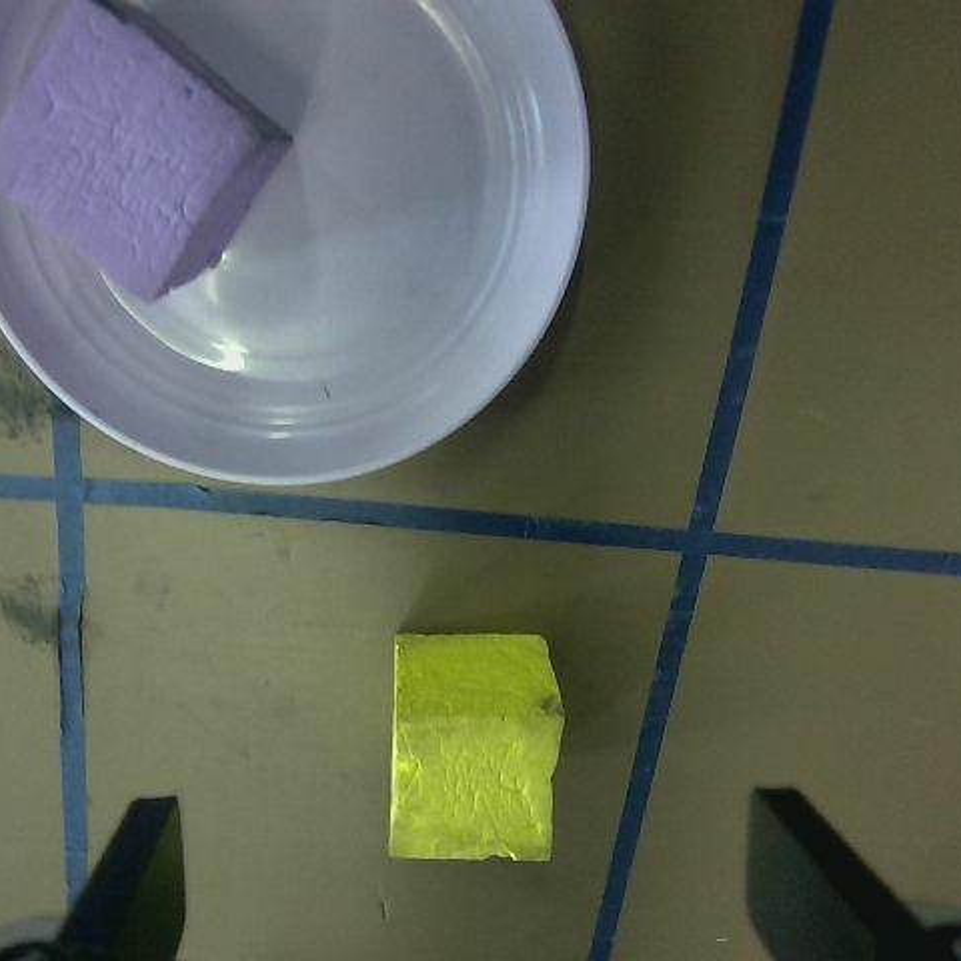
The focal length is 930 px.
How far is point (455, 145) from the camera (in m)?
0.30
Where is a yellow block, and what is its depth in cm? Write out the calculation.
Position in the image: (479, 745)
Edge pixels: (475, 860), (480, 634)
Apparent size = √((480 - 475)² + (860 - 634)²) = 226 px
Actual size ≈ 8.2 cm
Depth = focal length · actual size / apparent size = 930 · 8.2 / 226 = 33.7 cm
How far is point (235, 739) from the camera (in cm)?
38.9
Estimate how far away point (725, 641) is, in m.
0.37
